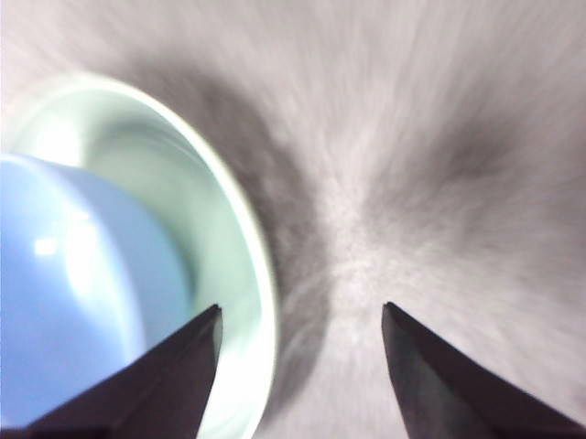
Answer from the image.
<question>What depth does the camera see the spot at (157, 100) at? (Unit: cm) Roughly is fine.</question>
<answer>Approx. 19 cm.</answer>
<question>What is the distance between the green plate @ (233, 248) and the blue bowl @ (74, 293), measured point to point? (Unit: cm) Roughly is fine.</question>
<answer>Approx. 10 cm.</answer>
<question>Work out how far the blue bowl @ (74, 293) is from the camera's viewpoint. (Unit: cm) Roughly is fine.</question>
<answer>Approx. 21 cm.</answer>
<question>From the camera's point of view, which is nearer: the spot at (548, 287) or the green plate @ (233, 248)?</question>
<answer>The spot at (548, 287).</answer>
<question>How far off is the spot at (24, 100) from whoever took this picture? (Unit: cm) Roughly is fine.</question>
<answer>Approx. 24 cm.</answer>
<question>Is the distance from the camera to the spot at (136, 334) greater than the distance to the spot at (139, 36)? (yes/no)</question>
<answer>No.</answer>
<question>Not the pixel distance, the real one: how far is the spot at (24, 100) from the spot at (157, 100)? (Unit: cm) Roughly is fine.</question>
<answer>Approx. 11 cm.</answer>
